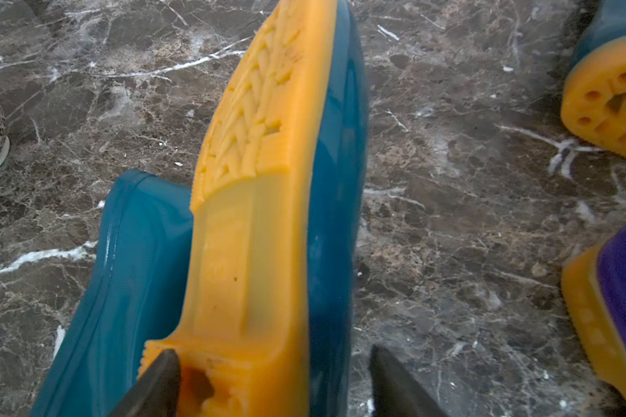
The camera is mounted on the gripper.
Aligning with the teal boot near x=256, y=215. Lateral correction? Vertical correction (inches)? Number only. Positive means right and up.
-0.2, +1.9
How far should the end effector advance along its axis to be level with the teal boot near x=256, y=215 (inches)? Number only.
0.5
